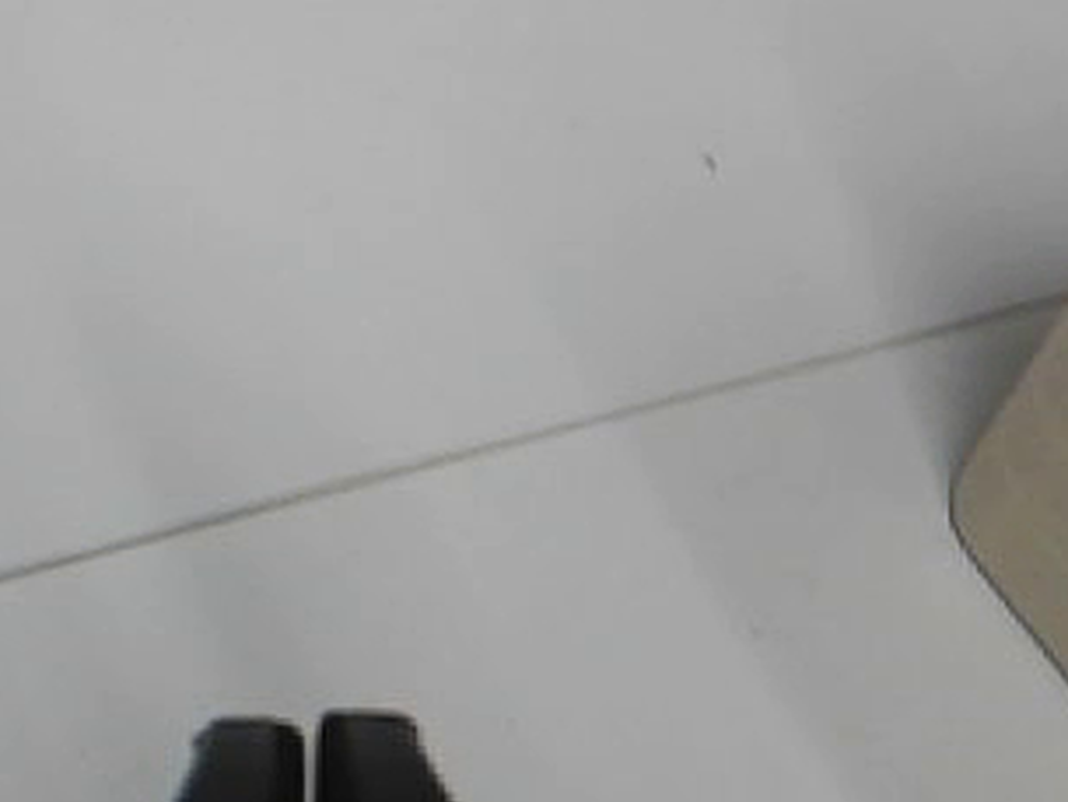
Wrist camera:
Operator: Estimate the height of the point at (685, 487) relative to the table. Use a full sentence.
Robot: Measured up from the table, the point at (685, 487) is at 0.0cm.
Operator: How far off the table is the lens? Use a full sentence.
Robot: The camera is 45.7cm above the table.
